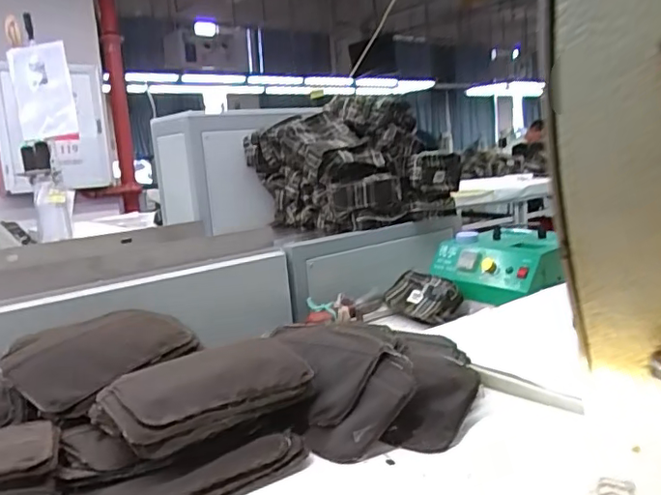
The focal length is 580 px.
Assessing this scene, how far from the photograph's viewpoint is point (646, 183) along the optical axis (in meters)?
0.090

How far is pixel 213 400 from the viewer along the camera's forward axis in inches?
21.98

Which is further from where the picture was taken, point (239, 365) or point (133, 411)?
point (239, 365)

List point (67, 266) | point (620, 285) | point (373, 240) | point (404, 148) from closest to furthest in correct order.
1. point (620, 285)
2. point (67, 266)
3. point (373, 240)
4. point (404, 148)

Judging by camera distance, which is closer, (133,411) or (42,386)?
(133,411)

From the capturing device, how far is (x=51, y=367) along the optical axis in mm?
646

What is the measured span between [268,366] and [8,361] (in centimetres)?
30.4

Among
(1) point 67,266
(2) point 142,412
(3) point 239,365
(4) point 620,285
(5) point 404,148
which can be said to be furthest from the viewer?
(5) point 404,148

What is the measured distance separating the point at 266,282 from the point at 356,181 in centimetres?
45.0

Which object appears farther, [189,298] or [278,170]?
[278,170]

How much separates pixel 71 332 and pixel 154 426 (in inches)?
10.50

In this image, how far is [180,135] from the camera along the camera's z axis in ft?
6.195

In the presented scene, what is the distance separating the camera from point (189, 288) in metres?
1.270

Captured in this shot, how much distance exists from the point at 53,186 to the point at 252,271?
42.38 inches

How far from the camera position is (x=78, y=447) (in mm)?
554

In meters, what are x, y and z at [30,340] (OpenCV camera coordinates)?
(-0.363, 0.113, 0.702)

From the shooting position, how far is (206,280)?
1.287 metres

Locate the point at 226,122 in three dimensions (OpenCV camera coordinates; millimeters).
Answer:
(-326, -393, 1823)

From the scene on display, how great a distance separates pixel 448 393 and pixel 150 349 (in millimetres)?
349

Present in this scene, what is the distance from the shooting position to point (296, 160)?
175.2 cm

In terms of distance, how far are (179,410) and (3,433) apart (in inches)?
6.58

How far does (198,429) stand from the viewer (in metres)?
0.542

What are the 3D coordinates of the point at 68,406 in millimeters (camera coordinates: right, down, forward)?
(-278, 168, 614)
